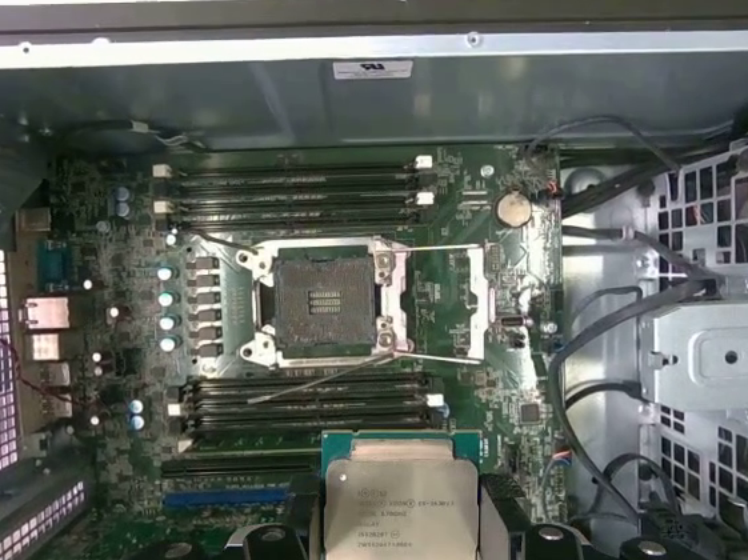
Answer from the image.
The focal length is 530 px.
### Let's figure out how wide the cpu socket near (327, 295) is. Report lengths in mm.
87

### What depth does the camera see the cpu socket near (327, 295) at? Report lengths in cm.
31.3

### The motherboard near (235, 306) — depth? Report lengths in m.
0.315

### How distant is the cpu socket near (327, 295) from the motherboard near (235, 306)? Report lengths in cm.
5.6

